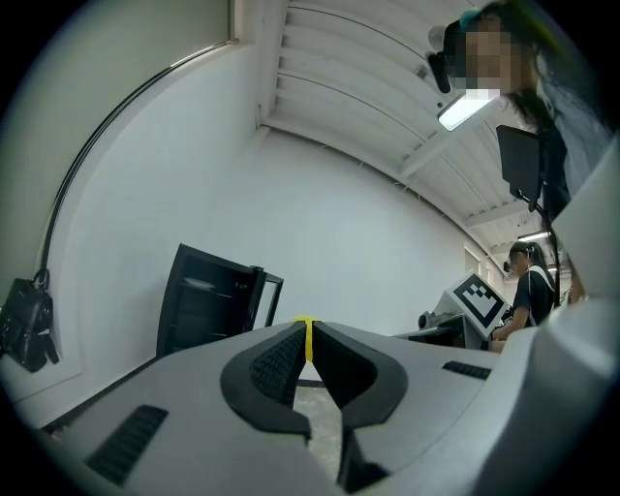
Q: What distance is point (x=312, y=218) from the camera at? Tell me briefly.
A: The range from the camera to point (x=312, y=218) is 1.46 m.
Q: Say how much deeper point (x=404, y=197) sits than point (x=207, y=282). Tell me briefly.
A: In this image, point (x=404, y=197) is behind point (x=207, y=282) by roughly 1.17 m.
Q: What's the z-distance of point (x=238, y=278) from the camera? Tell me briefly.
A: In this image, the depth of point (x=238, y=278) is roughly 0.68 m.
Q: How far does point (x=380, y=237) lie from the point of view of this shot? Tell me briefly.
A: Measured from the camera, point (x=380, y=237) is 1.62 m away.
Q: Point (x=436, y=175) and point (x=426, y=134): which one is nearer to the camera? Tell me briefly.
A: Out of point (x=436, y=175) and point (x=426, y=134), closest to the camera is point (x=426, y=134).
